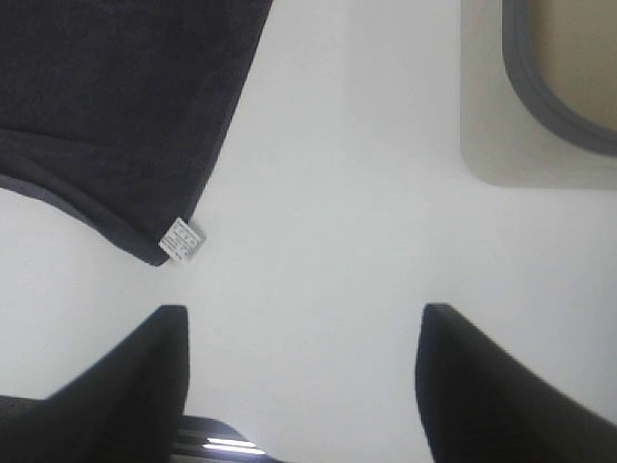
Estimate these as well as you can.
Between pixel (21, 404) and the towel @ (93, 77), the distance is 27.1 cm.
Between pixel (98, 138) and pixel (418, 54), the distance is 26.1 cm.
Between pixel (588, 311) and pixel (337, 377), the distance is 18.6 cm.
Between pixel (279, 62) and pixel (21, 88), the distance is 21.0 cm.
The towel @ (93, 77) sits 44.1 cm from the camera.
